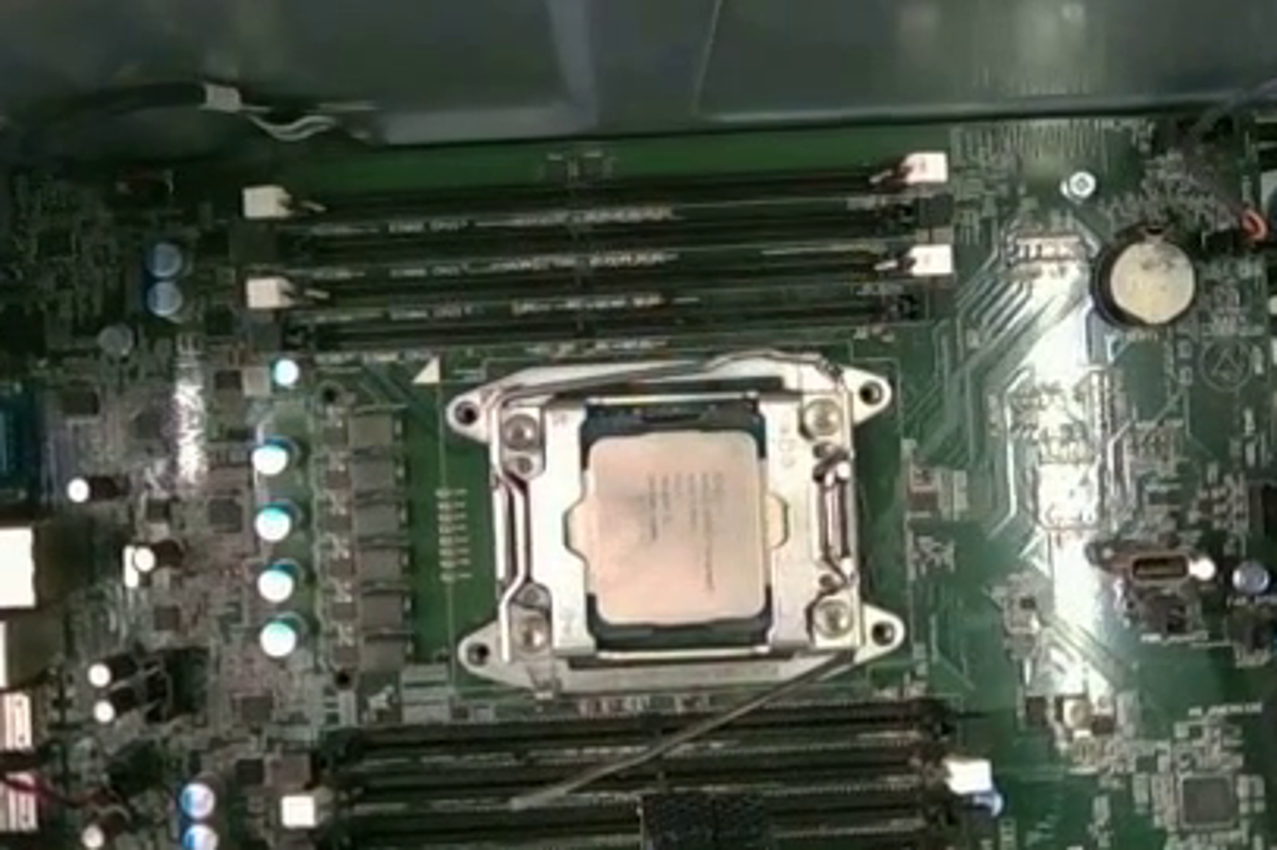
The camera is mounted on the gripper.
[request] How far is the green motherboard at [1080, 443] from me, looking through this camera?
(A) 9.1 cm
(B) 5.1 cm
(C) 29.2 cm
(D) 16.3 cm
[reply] C
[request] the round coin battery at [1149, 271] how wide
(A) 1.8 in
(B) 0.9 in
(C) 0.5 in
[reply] B
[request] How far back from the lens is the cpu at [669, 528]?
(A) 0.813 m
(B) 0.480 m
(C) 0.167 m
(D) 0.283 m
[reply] D
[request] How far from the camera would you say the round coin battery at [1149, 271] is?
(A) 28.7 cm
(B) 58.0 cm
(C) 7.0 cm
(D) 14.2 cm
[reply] A
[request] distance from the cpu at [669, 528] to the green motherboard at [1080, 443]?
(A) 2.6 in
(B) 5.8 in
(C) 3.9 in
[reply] C
